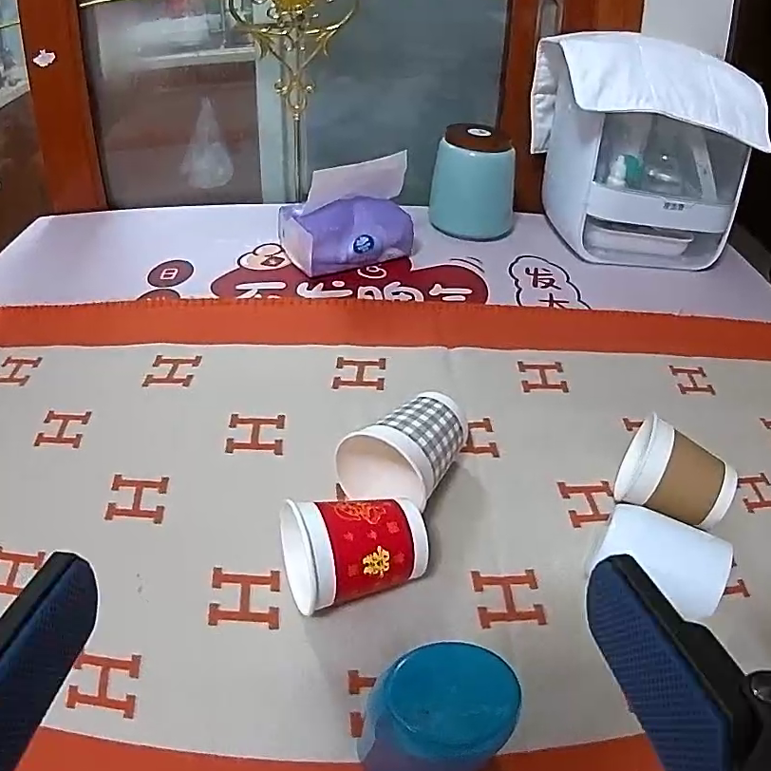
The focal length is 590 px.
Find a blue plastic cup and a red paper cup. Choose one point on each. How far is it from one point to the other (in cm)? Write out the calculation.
Blue plastic cup: pixel (441, 712), depth ≈ 21.8 cm
Red paper cup: pixel (346, 549), depth ≈ 32.9 cm
Offset in the image plane ≈ 5.9 cm
Depth offset = 32.9 - 21.8 = 11.1 cm
Distance = √(offset in the image plane² + depth offset²) = √(5.9² + 11.1²) = 12.6 cm
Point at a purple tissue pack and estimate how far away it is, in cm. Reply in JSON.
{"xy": [350, 232], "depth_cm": 65.6}
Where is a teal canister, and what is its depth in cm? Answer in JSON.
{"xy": [472, 172], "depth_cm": 68.3}
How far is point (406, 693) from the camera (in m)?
0.225
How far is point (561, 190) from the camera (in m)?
0.700
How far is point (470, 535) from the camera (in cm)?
40.5
